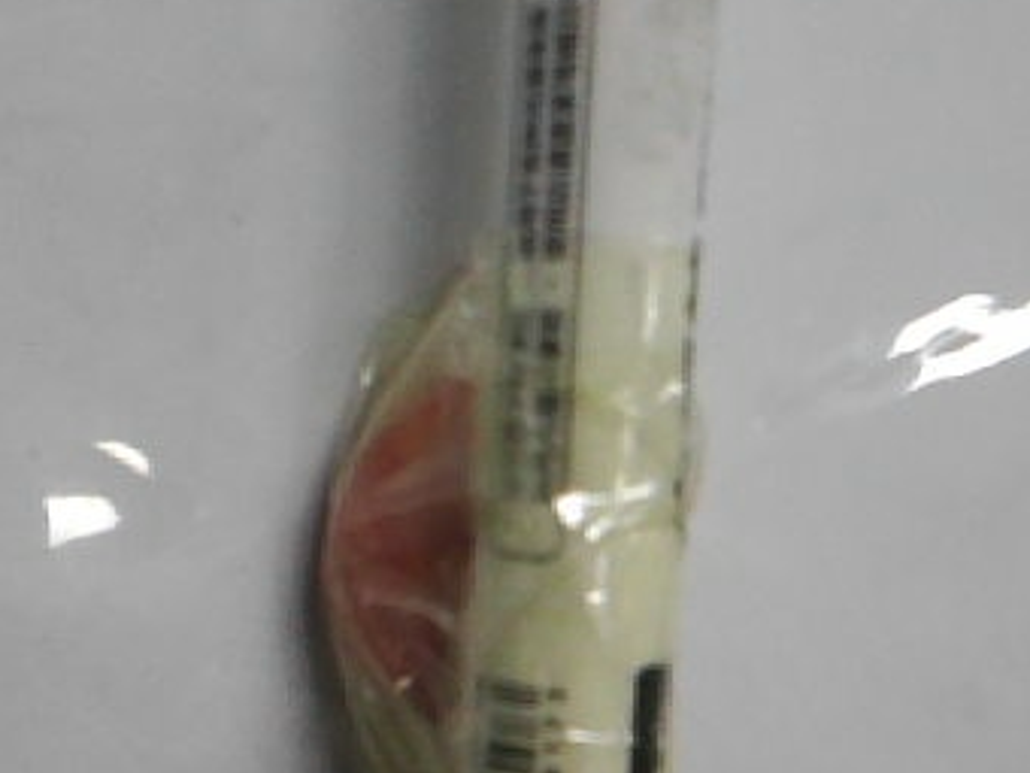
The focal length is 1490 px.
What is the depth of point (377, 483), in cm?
10.2
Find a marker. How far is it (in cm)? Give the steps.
Position in the image: (607, 22)
Opposite edges: (477, 552), (677, 565)
Span in pixels = √((677 - 477)² + (565 - 552)²) = 200 px
Physical span ≈ 1.3 cm
Depth = focal length · physical span / span in pixels = 1490 · 1.3 / 200 = 9.7 cm
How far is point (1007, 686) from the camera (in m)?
0.139
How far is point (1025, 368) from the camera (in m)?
0.136
